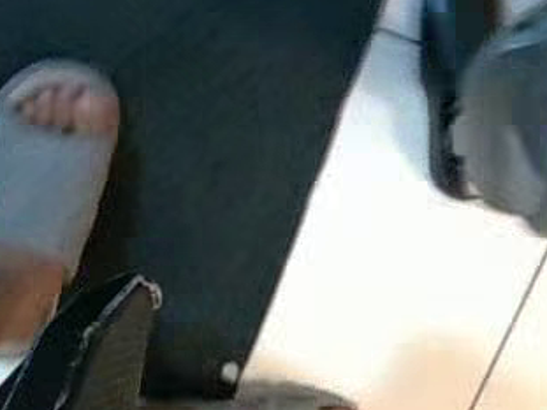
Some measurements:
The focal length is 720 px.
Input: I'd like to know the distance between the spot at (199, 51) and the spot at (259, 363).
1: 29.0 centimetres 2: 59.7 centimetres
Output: 1: 29.0 centimetres
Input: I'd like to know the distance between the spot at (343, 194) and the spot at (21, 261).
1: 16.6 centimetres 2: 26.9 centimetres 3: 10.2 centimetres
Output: 2: 26.9 centimetres
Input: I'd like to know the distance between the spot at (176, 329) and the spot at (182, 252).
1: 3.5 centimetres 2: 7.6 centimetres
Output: 2: 7.6 centimetres
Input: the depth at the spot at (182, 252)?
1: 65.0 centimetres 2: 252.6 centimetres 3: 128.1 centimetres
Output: 1: 65.0 centimetres
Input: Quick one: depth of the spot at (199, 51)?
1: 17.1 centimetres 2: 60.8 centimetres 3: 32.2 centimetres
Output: 2: 60.8 centimetres
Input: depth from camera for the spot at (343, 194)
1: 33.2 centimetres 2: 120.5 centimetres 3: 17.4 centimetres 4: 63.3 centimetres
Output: 4: 63.3 centimetres
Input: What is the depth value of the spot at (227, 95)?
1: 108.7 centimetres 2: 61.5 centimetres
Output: 2: 61.5 centimetres
